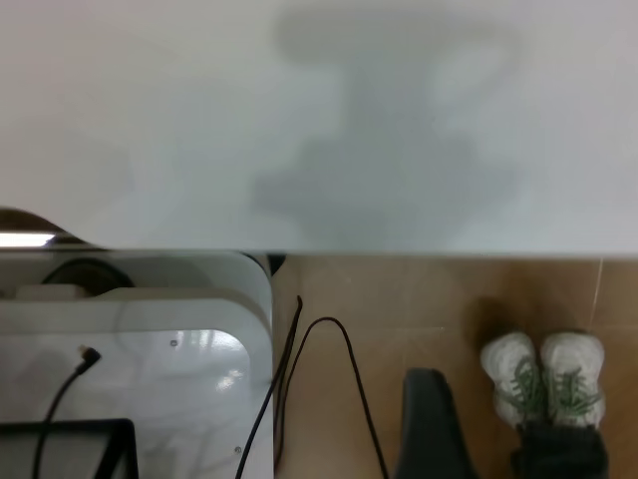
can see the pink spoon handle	no
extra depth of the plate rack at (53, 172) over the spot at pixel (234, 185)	not in frame
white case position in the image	(140, 348)
